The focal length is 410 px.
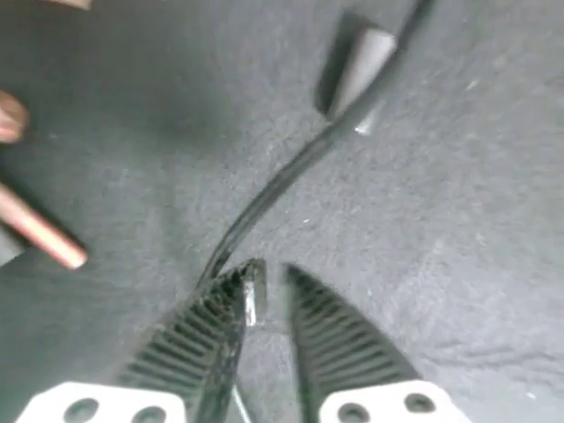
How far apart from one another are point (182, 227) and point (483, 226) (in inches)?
4.85

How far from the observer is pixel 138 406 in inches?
2.91

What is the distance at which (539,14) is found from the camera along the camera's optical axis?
5.64 inches

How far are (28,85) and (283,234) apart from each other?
4.31 inches

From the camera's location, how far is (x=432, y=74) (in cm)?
15.0

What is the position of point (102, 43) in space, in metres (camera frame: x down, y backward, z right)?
(-0.059, -0.147, -0.063)

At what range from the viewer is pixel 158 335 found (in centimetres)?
9.5

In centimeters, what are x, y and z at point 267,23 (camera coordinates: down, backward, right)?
(-6.6, -14.5, -0.5)

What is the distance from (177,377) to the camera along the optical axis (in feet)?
0.277

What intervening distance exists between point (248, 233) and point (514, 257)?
11.2 cm

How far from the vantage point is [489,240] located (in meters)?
0.171

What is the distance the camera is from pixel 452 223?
16.8 cm

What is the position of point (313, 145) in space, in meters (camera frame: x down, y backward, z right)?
(-0.025, -0.159, 0.012)

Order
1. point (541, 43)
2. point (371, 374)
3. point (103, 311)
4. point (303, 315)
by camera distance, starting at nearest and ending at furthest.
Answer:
1. point (371, 374)
2. point (303, 315)
3. point (541, 43)
4. point (103, 311)

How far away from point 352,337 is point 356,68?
98 mm

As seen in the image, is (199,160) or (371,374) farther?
(199,160)

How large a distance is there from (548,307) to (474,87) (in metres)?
0.104

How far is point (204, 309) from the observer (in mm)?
107

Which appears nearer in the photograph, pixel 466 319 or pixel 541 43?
pixel 541 43

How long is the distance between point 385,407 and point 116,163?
131 millimetres

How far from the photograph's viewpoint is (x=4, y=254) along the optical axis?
0.155m

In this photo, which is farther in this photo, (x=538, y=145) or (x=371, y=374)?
(x=538, y=145)

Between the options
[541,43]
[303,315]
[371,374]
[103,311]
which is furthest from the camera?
[103,311]
